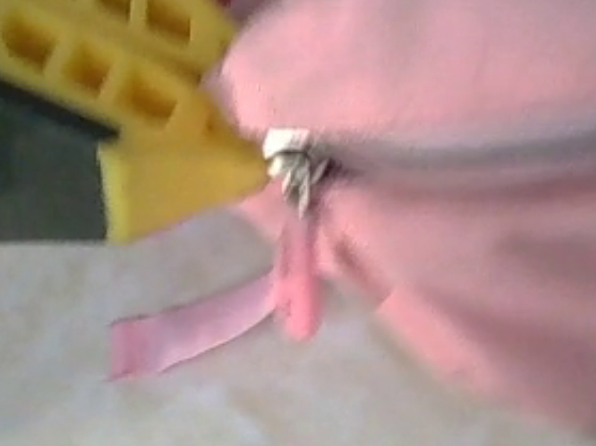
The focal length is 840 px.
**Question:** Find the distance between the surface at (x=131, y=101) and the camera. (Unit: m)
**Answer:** roughly 0.164 meters

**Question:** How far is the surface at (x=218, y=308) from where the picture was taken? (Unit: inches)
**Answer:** roughly 12.9 inches

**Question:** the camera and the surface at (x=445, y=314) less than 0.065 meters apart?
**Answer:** no

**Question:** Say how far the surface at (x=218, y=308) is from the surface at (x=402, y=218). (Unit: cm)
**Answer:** roughly 19.6 centimeters

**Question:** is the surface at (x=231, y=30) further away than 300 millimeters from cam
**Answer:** no

